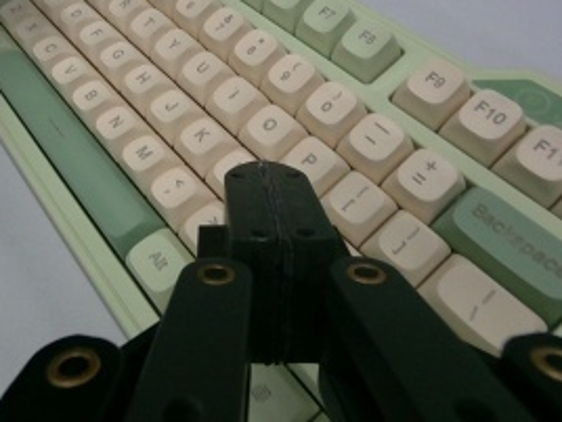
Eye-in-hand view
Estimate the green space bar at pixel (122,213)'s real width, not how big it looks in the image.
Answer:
17 millimeters
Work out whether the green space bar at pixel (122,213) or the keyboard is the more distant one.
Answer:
the keyboard
